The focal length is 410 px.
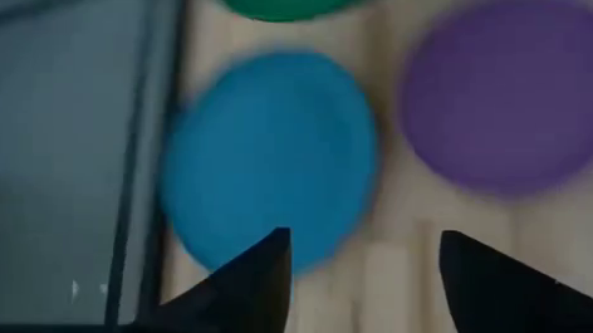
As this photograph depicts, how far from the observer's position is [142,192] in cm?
53.2

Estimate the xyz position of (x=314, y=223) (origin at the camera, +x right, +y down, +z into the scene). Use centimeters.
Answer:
(1.9, 5.8, 41.6)

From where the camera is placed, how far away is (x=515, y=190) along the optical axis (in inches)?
13.26

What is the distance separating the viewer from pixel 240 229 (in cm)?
45.6

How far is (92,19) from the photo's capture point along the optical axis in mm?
689

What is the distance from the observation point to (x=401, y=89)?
0.394 meters

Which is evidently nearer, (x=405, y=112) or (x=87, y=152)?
(x=405, y=112)

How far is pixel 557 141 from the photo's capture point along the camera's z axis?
1.091 ft

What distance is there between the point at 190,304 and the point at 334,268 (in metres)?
0.346

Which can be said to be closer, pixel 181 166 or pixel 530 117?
pixel 530 117

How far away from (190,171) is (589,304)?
47.8cm

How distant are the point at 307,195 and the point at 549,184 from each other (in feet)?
0.752

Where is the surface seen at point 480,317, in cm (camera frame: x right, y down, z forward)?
(3.8, 3.1, 7.9)

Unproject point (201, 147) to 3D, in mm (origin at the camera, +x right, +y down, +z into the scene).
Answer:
(-114, -22, 511)

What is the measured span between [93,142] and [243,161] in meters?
0.263

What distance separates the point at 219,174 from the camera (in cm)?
48.9

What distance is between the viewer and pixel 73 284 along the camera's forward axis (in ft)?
1.815

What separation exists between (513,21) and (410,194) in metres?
0.190

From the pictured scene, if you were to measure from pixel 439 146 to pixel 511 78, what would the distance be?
9.3cm

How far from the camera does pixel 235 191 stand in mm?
473

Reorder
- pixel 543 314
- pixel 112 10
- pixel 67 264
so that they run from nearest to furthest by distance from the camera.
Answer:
pixel 543 314, pixel 67 264, pixel 112 10

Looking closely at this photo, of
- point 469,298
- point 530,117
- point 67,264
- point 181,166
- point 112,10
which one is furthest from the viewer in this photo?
point 112,10

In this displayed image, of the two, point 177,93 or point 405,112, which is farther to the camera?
point 177,93
